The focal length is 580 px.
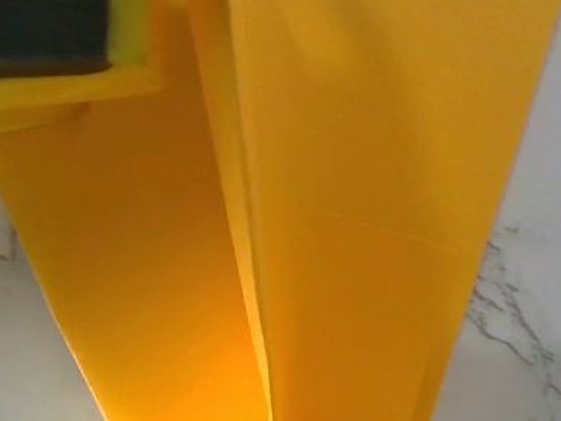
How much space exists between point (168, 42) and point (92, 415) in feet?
0.217

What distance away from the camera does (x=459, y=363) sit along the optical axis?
102mm

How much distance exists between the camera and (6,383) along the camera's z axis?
0.311 ft

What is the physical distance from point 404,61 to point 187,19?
0.040 metres

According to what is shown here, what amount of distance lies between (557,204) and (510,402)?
3.7cm

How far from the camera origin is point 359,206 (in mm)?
99

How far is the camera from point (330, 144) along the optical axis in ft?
0.329

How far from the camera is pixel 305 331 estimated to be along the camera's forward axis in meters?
0.097

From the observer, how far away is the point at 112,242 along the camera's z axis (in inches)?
3.84

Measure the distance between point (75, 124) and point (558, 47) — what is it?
91 mm

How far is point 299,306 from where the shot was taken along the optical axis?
97 mm

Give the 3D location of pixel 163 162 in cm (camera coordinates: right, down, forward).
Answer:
(-2.0, -0.8, 10.0)

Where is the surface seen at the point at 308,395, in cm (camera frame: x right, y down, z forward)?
(0.5, 3.1, 9.5)

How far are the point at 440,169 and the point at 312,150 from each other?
23 millimetres

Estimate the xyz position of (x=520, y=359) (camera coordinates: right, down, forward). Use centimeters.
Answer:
(4.4, 2.7, 10.3)

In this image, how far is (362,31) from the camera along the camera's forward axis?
103 mm

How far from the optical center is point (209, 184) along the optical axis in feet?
0.329
